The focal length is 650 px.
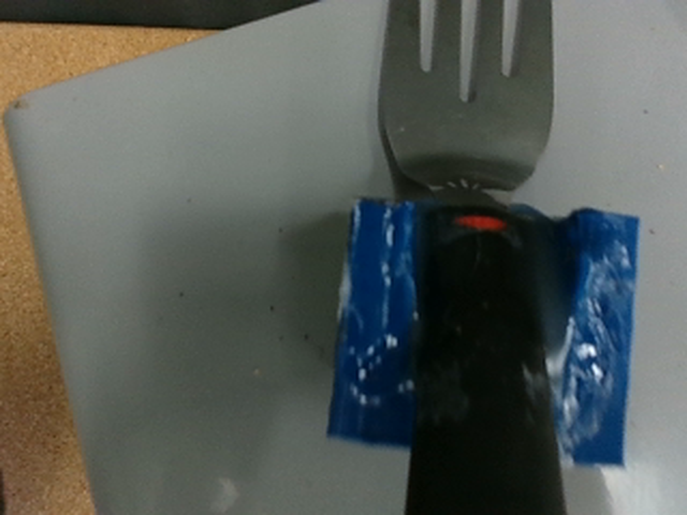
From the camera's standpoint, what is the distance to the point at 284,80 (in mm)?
172

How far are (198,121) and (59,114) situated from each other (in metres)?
0.036

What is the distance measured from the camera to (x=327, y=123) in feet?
0.553

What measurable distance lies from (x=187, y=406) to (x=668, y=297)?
0.375ft

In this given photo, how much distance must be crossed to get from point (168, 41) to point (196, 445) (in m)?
0.381

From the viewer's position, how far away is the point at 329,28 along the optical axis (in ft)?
0.580

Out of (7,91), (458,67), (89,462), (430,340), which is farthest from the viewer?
(7,91)

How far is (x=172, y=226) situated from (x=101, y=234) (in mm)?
17

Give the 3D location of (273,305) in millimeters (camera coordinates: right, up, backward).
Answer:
(-19, -12, -155)

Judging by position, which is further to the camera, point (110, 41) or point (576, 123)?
point (110, 41)

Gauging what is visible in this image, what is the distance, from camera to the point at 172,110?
170 millimetres

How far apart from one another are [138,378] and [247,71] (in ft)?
0.270

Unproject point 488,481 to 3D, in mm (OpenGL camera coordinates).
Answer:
(19, -31, -91)

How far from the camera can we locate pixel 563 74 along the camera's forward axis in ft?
0.564

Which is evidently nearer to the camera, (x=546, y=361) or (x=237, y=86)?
(x=546, y=361)

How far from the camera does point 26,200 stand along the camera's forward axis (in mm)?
165

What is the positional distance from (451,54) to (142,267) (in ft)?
0.312

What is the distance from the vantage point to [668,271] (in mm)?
157

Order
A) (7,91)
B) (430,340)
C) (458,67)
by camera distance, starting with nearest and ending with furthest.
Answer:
1. (430,340)
2. (458,67)
3. (7,91)

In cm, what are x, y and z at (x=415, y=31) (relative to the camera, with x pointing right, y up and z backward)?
(1.6, 5.9, -17.4)

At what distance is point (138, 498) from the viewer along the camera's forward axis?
145 millimetres

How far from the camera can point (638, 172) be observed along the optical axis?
0.537 ft

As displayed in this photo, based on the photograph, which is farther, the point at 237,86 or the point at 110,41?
the point at 110,41
